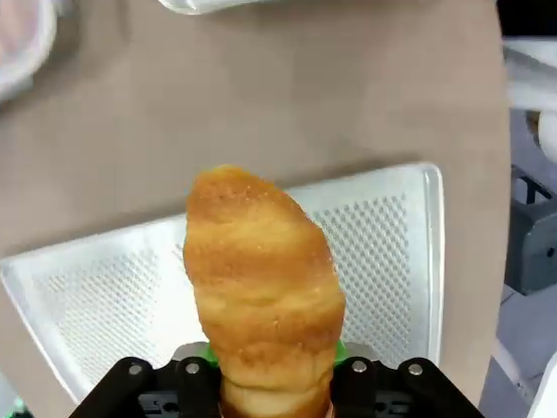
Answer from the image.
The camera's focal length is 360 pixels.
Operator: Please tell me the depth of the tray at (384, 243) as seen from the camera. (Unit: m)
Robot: 0.300 m.
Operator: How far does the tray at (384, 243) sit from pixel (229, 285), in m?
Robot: 0.229 m.
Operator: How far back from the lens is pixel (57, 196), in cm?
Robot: 26.6 cm.
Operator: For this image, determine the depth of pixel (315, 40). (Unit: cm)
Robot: 24.3 cm.
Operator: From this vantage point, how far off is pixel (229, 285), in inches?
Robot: 3.8 in.
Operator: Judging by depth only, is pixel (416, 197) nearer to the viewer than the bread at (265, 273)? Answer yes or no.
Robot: No.
